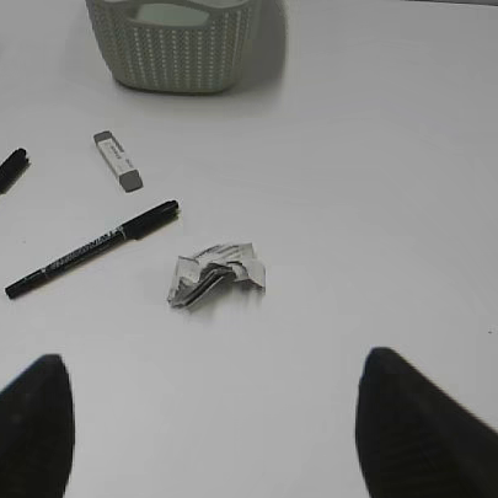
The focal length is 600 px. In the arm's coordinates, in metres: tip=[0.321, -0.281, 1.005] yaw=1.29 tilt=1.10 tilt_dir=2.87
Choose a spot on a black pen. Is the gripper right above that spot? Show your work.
Black pen: at (155, 218)
Spot straight below the gripper: below the image
Gap right in the image ≈ -0.044 m
Gap up in the image ≈ 0.256 m
Image right, in the arm's axes = (cos(yaw), sin(yaw)) = (cos(1.29), sin(1.29)) = (0.277, 0.961)
Image up, in the arm's axes = (-sin(yaw), cos(yaw)) = (-0.961, 0.277)
Move = gap right × image right + gap up × image up = -0.044 × (0.277, 0.961) + 0.256 × (-0.961, 0.277) = (-0.258, 0.029) m
Goal = tip + move = (0.321, -0.281) + (-0.258, 0.029) = (0.063, -0.252) m
Length of the move = √((-0.258)² + 0.029²) = 0.260 m
Lined up (within 0.02 m)? 0.260 ≥ 0.02, so no
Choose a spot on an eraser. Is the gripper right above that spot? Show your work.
Eraser: at (112, 150)
Spot straight below the gripper: below the image
Gap right in the image ≈ -0.081 m
Gap up in the image ≈ 0.328 m
Image right, in the arm's axes = (cos(yaw), sin(yaw)) = (cos(1.29), sin(1.29)) = (0.277, 0.961)
Image up, in the arm's axes = (-sin(yaw), cos(yaw)) = (-0.961, 0.277)
Move = gap right × image right + gap up × image up = -0.081 × (0.277, 0.961) + 0.328 × (-0.961, 0.277) = (-0.338, 0.013) m
Goal = tip + move = (0.321, -0.281) + (-0.338, 0.013) = (-0.017, -0.268) m
Length of the move = √((-0.338)² + 0.013²) = 0.338 m
Lined up (within 0.02 m)? 0.338 ≥ 0.02, so no
